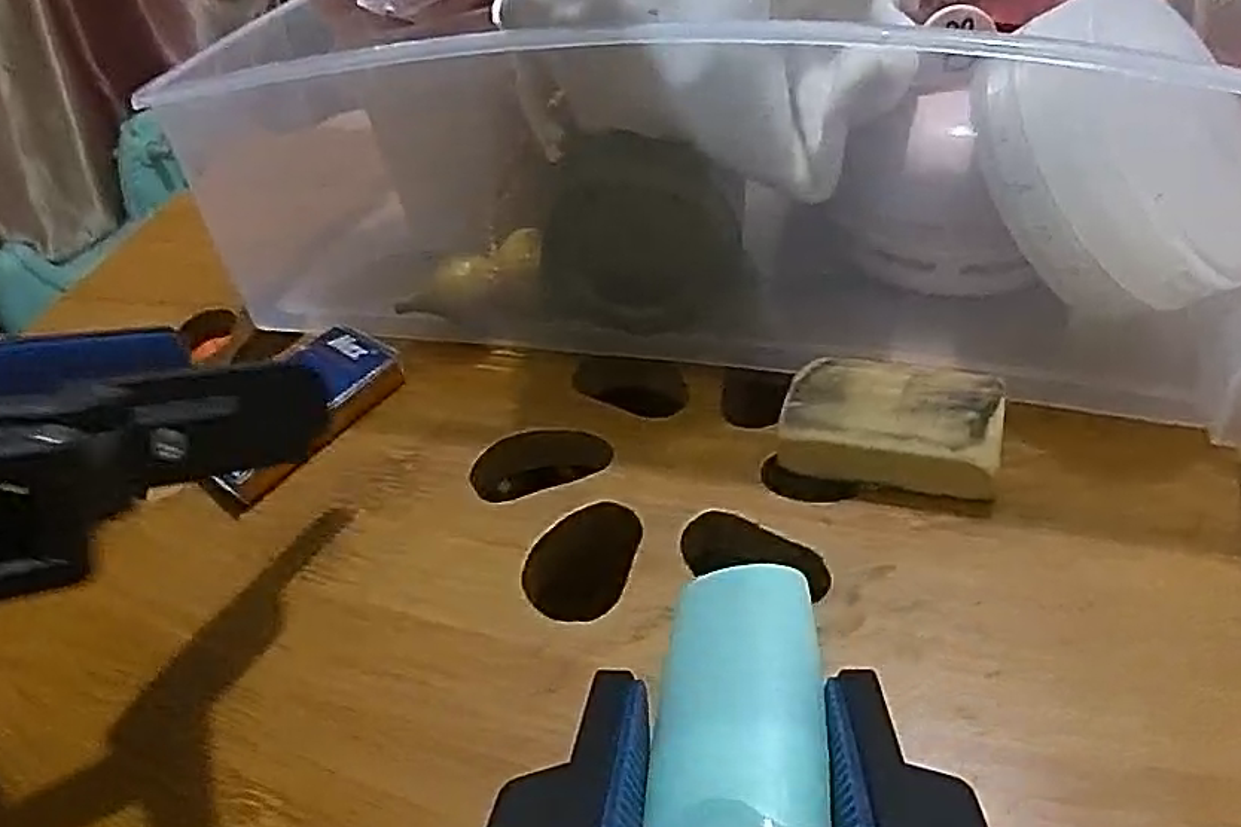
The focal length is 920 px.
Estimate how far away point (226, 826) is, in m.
0.124
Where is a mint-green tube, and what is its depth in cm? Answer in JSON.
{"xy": [740, 766], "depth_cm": 10.1}
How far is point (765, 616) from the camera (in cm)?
11.9
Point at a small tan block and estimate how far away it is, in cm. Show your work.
Location: (896, 412)
Endpoints: (780, 414), (1003, 440)
Apparent size = √((1003 − 780)² + (440 − 414)²) = 225 px
Actual size ≈ 4.0 cm
Depth = focal length × actual size ÷ apparent size = 920 × 4.0 ÷ 225 = 16.4 cm
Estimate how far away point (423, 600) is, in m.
0.155
